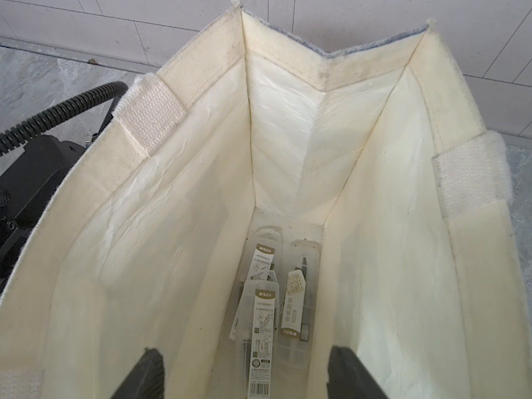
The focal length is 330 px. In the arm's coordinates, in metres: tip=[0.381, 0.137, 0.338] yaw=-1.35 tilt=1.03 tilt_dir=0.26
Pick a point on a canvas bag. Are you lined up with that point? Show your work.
Canvas bag: at (347, 139)
Where the gripper would land, going straight down: (266, 387)
Error right in the image ≈ 0.079 m
Error up in the image ≈ 0.172 m
Image right, in the arm's axes = (cos(yaw), sin(yaw)) = (cos(-1.35), sin(-1.35)) = (0.219, -0.976)
Image up, in the arm's axes = (-sin(yaw), cos(yaw)) = (0.976, 0.219)
Move = error right × image right + error up × image up = 0.079 × (0.219, -0.976) + 0.172 × (0.976, 0.219) = (0.185, -0.039) m
Goal = tip + move = (0.381, 0.137) + (0.185, -0.039) = (0.566, 0.098) m
Distance to move = √(0.185² + (-0.039)²) = 0.189 m
Lined up (within 0.02 m)? 0.189 ≥ 0.02, so no
